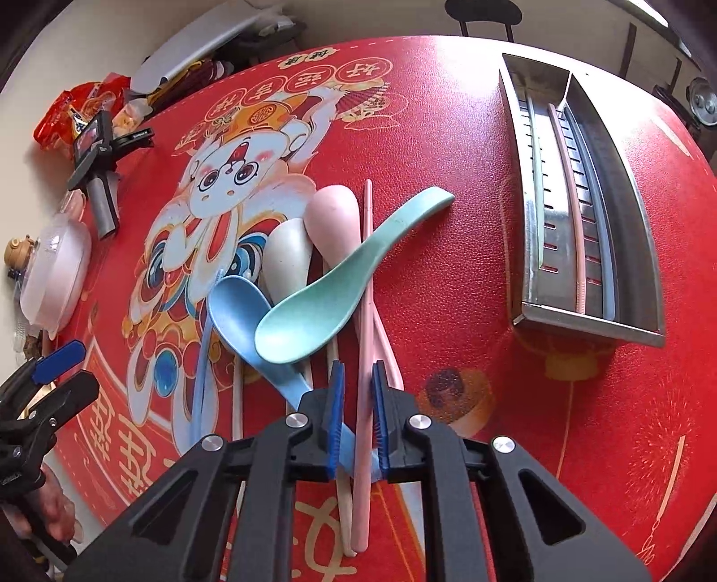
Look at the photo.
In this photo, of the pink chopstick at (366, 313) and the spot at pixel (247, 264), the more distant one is the spot at pixel (247, 264).
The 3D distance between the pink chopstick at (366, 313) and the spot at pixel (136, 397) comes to 0.227 metres.
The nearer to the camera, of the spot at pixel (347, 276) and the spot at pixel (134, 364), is the spot at pixel (347, 276).
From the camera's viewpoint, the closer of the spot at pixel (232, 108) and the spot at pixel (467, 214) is the spot at pixel (467, 214).
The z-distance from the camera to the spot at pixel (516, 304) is 0.130 metres.
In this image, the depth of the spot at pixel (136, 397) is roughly 0.182 metres.
